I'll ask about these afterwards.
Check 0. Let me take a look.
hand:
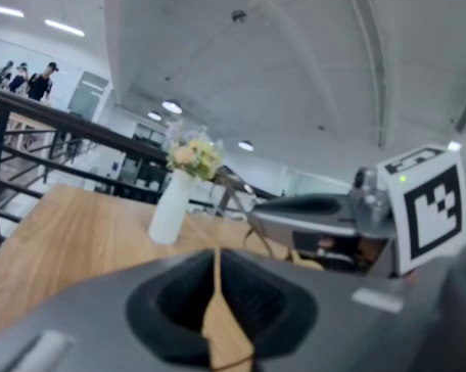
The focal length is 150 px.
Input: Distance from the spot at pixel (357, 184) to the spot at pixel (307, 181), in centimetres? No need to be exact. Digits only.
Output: 665
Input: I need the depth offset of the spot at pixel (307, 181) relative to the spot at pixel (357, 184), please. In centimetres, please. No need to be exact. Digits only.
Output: 598
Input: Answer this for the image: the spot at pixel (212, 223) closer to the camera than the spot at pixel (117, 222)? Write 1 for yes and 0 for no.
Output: 0
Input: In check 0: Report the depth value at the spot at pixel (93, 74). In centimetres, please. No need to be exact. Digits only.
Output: 251
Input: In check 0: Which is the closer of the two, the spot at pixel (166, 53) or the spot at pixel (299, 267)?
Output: spot at pixel (299, 267)
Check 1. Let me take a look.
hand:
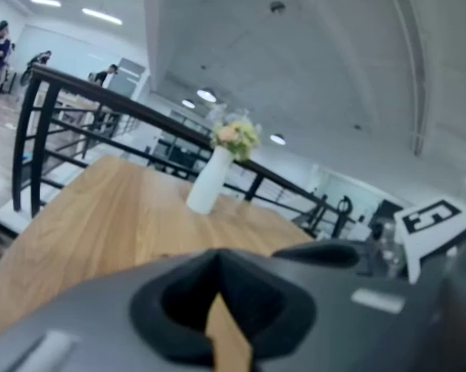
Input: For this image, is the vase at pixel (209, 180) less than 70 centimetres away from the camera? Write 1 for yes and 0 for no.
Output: 1
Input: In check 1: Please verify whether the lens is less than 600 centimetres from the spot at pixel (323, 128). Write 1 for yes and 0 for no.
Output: 1
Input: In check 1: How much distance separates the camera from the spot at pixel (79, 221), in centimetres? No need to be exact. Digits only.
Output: 20
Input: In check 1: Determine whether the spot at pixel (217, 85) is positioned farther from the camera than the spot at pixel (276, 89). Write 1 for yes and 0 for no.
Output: 1
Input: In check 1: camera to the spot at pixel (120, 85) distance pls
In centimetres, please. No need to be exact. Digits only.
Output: 308
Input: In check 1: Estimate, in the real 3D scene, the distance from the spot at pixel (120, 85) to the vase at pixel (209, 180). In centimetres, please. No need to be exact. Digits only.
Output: 484
